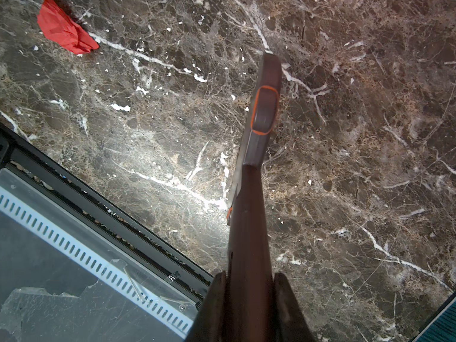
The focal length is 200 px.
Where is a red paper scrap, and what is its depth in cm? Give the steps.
Pixel: (62, 31)
Edges: (48, 38), (70, 18)
Size in the image = sqrt((70 - 48)^2 + (38 - 18)^2) = 30 px
Actual size: about 4.5 cm
Depth = focal length * actual size / size in the image = 200 * 4.5 / 30 = 30.0 cm
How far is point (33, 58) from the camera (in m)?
0.315
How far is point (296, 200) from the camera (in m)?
0.335
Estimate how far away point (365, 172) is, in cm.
32.5
